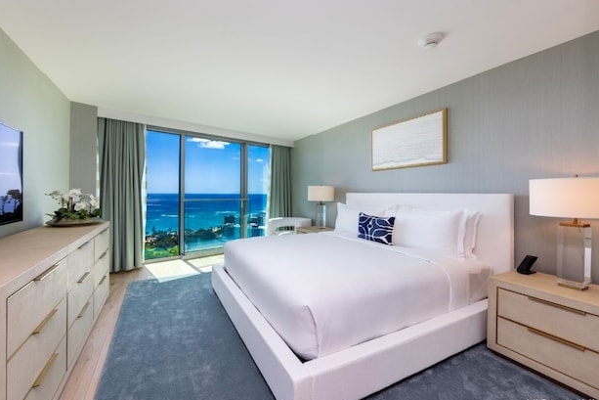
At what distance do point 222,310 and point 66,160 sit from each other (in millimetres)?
2742

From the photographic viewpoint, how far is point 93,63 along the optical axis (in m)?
2.18

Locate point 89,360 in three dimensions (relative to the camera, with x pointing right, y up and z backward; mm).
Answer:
(-1515, -1155, -1712)

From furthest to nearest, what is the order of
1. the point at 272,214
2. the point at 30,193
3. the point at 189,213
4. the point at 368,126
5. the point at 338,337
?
the point at 272,214, the point at 189,213, the point at 368,126, the point at 30,193, the point at 338,337

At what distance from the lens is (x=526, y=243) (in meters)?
2.18

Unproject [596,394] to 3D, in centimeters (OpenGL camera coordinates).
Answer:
(167, -109, -140)

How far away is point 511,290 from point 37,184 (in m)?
4.14

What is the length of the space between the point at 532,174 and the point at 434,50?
4.43ft

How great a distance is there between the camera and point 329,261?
1.90 metres

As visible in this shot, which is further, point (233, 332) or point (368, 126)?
point (368, 126)

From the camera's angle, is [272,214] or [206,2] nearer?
[206,2]

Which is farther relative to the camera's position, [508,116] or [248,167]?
[248,167]

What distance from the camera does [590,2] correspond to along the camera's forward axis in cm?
155

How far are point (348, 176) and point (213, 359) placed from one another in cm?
315

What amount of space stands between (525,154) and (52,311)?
3.58 metres

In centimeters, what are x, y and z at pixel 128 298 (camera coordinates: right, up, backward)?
(-192, -111, -268)

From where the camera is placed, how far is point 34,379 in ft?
3.61

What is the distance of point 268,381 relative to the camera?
4.75ft

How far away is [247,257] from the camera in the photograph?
2.16 meters

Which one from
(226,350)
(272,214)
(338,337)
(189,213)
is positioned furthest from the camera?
(272,214)

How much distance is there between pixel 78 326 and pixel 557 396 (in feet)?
10.2

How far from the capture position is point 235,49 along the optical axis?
1996 mm

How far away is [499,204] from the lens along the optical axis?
223 cm
